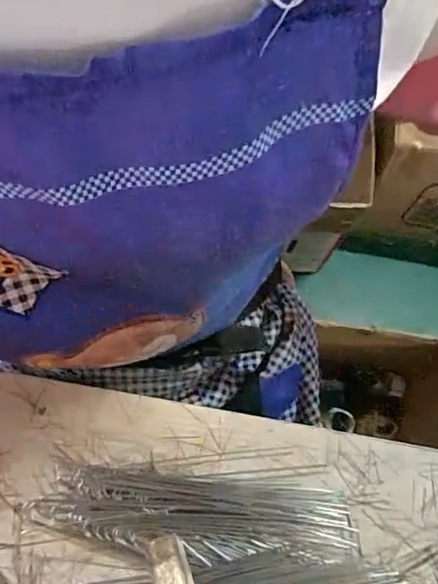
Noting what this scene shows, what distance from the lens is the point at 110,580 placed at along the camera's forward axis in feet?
1.002

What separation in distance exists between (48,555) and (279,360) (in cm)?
24.9

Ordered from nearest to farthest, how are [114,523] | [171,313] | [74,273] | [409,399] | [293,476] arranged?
[74,273], [171,313], [114,523], [293,476], [409,399]

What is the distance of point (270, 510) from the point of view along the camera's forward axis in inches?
13.34

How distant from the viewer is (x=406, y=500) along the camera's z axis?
35.4 centimetres

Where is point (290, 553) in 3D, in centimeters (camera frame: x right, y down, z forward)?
(5.0, 18.0, 32.5)

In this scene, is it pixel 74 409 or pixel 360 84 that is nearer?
pixel 360 84

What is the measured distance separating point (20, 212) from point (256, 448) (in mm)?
242

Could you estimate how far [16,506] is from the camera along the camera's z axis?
32.3cm

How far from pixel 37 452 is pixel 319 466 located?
207 mm

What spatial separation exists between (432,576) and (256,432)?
156mm

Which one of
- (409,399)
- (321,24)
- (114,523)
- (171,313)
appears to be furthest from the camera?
(409,399)

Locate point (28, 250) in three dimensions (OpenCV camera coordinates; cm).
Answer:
(-8.2, -1.7, 21.5)

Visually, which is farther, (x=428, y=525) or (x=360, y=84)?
(x=428, y=525)

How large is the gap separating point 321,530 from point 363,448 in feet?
0.226

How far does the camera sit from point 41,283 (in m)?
0.244

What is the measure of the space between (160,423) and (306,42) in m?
0.260

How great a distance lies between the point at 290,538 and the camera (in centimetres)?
33.0

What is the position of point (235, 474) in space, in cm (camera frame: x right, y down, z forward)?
(1.3, 13.3, 34.9)

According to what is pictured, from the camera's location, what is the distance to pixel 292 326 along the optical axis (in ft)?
1.509

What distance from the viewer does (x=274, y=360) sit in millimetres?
448

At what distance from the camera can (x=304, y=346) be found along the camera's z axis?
0.473 metres
